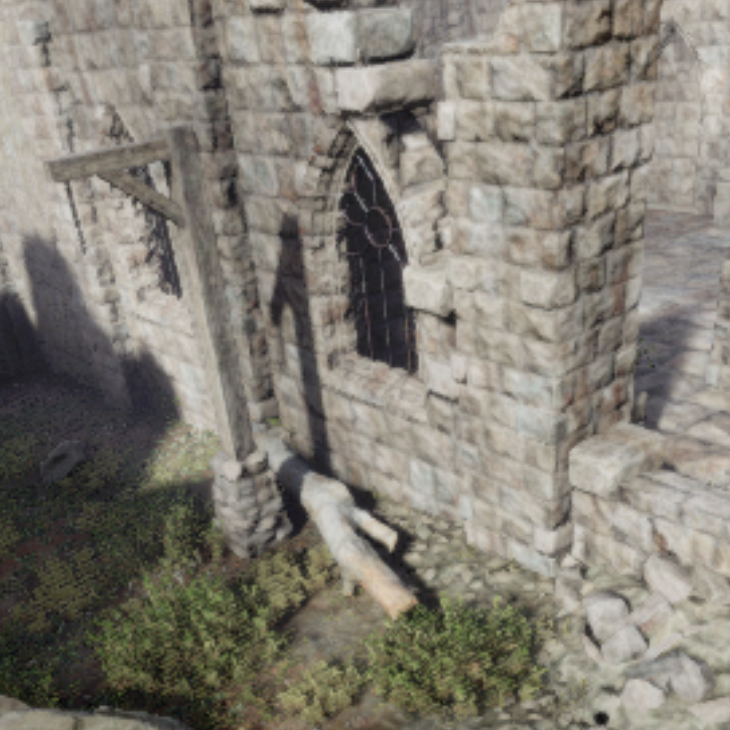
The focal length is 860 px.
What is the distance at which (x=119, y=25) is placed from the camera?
511 inches

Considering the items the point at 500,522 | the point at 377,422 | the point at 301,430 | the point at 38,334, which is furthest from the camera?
the point at 38,334

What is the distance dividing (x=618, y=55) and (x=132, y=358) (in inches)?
434

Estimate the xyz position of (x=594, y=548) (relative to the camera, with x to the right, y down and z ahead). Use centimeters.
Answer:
(242, 195, 874)

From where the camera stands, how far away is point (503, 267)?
8296 millimetres

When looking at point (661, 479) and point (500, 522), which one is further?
point (500, 522)

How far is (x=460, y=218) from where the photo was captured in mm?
8565

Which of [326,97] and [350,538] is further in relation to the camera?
[326,97]

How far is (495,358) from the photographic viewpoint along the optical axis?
8.69m

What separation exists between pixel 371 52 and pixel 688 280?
10250mm

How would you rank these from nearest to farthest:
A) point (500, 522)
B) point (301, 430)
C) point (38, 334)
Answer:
point (500, 522), point (301, 430), point (38, 334)

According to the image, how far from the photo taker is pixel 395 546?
9.63 metres

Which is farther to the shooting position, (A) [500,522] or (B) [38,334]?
(B) [38,334]

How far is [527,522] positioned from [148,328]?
8800 mm

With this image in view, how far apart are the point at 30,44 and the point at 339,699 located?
38.0 ft

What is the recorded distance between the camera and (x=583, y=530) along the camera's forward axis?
28.8 ft

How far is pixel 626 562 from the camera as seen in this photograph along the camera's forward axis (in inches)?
332

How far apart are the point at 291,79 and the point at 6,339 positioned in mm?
12681

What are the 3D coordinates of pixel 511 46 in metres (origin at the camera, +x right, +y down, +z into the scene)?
(1.20, -2.45, 7.62)

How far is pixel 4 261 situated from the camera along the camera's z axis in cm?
1989

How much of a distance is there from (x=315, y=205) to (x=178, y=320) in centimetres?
465

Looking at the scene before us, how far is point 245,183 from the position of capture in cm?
1175

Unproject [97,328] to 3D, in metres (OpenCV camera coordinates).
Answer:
(-4.88, -0.51, 16.47)
